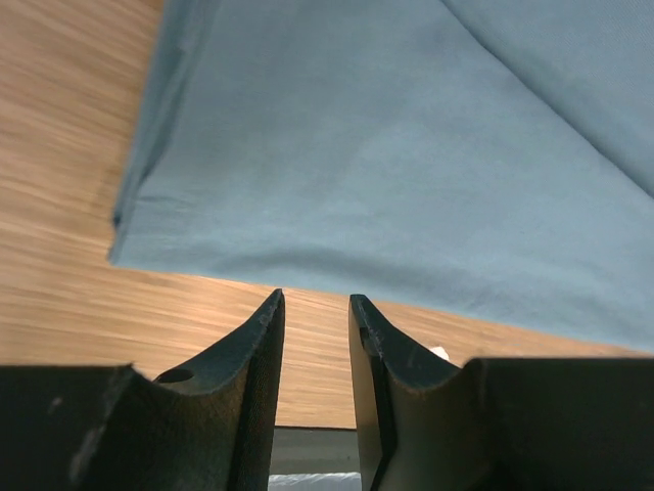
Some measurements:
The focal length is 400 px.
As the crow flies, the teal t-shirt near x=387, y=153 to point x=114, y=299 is 15cm.
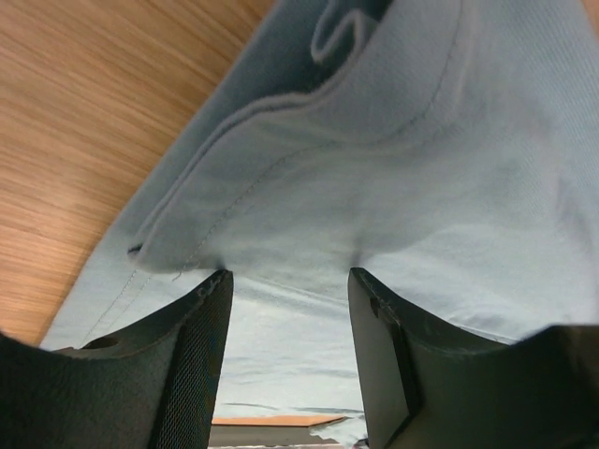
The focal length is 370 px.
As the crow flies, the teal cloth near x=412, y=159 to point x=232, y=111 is 5cm.
